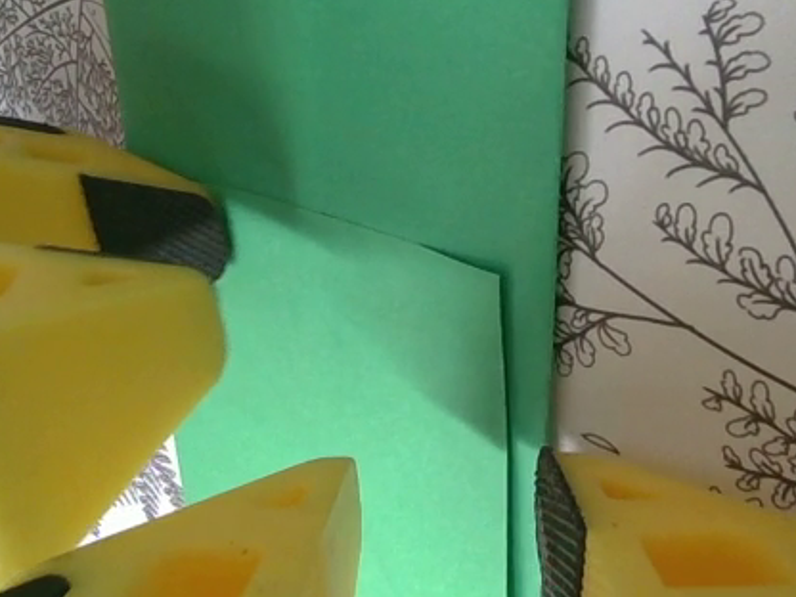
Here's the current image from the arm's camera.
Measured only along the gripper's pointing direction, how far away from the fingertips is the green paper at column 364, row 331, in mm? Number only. 25
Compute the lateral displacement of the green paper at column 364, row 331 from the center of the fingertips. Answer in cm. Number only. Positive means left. 1.3
